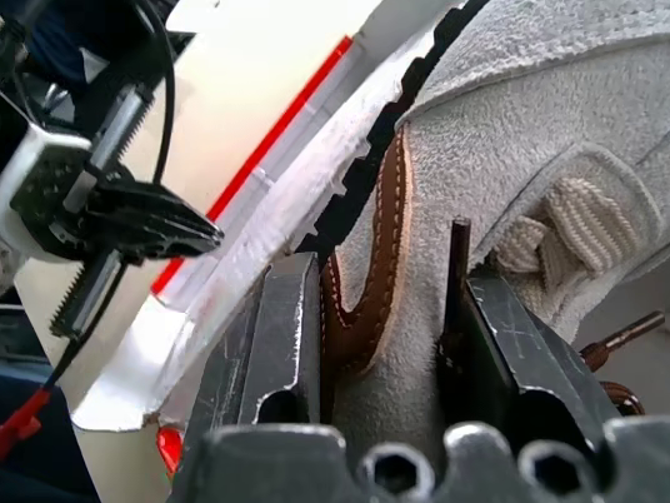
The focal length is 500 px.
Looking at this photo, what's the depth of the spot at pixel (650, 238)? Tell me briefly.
Along the camera's viewing axis, the spot at pixel (650, 238) is 8.9 centimetres out.
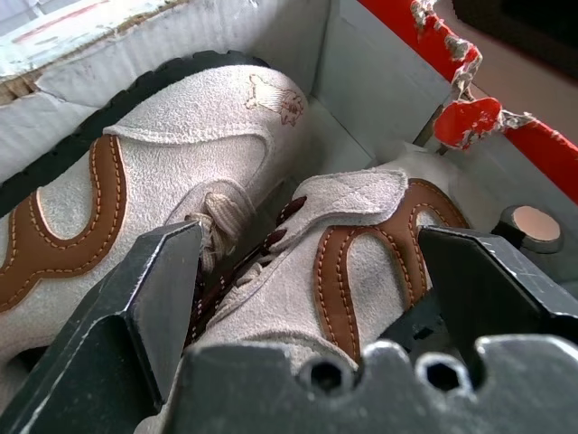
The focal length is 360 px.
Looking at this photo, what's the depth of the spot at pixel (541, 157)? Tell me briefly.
Along the camera's viewing axis, the spot at pixel (541, 157) is 11.0 centimetres out.
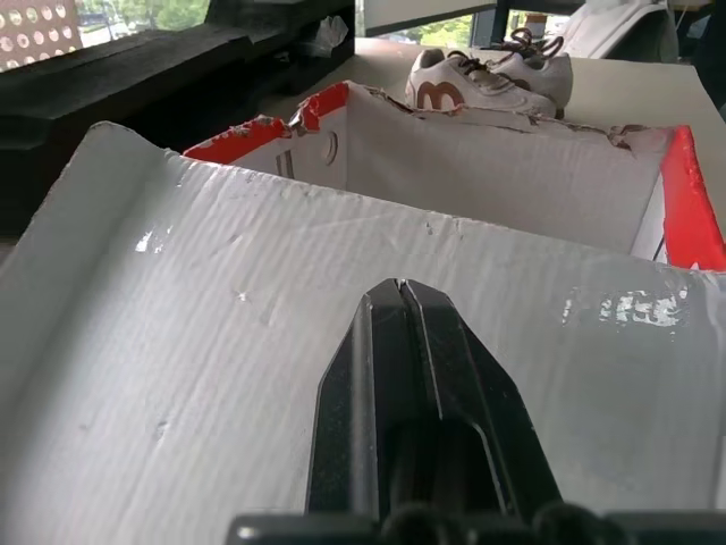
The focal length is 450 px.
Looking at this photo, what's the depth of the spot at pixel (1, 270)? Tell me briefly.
Along the camera's viewing axis, the spot at pixel (1, 270) is 14.6 centimetres out.
